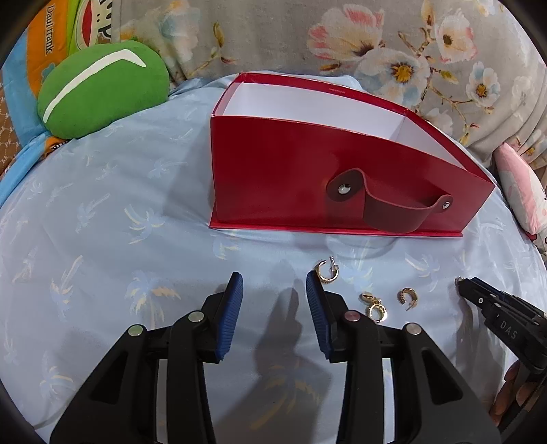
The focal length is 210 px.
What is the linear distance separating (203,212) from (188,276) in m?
0.063

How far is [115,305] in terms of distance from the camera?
0.105 metres

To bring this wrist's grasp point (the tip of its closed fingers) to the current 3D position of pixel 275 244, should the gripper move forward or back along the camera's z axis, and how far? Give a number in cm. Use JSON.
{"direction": "forward", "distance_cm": 3.1}

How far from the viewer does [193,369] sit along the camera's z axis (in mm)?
50

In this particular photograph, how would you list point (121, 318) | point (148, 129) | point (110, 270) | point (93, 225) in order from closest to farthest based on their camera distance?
point (121, 318) → point (110, 270) → point (93, 225) → point (148, 129)

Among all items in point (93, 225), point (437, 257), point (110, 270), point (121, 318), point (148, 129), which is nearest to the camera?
point (121, 318)

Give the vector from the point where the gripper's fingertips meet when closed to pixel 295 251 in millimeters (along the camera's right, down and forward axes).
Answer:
(17, -12, 29)

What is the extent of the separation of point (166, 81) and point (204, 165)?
0.376 meters

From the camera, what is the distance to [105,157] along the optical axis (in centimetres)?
22.3

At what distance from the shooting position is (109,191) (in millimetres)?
179

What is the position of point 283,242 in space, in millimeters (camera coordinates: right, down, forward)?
(8, 16, 164)

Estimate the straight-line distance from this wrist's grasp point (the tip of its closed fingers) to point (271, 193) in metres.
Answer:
0.058

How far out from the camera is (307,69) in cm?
42.5

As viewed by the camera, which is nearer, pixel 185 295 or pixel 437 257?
pixel 185 295

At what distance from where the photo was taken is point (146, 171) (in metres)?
0.209

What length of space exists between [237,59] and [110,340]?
1.889 feet

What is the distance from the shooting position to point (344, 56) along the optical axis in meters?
0.378

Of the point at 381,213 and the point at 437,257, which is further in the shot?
the point at 437,257

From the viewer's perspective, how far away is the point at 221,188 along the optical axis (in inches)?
5.72

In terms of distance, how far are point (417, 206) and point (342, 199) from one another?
0.267 feet

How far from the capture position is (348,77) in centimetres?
39.4

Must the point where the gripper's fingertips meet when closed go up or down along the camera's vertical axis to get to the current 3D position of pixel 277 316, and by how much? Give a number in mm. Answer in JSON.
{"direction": "down", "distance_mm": 24}

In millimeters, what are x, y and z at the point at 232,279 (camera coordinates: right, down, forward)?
(-22, 31, 109)

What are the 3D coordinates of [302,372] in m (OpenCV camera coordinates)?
(0.017, 0.087, 0.098)

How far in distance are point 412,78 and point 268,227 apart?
57.9 centimetres

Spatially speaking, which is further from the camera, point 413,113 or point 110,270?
point 413,113

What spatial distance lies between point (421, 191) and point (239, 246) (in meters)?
0.161
